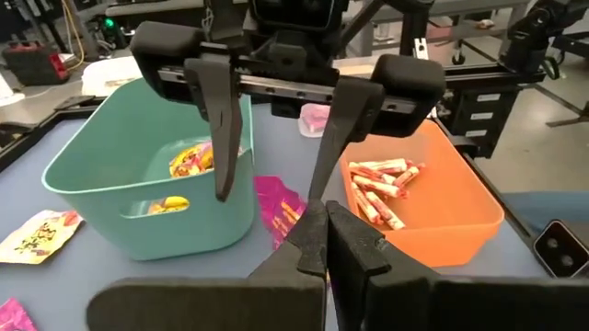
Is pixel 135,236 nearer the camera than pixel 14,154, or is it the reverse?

pixel 135,236

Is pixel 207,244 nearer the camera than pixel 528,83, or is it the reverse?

pixel 207,244

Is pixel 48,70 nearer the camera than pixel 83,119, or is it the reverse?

pixel 83,119

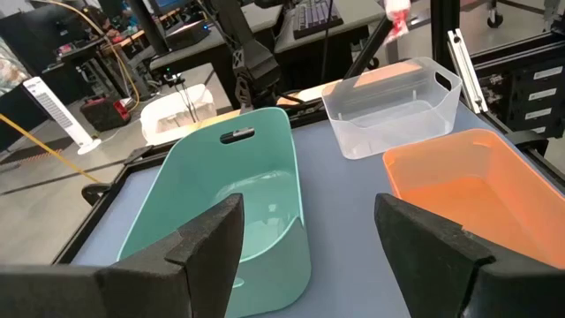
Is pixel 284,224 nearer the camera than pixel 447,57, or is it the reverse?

pixel 284,224

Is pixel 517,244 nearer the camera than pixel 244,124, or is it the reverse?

pixel 517,244

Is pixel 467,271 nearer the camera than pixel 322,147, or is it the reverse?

pixel 467,271

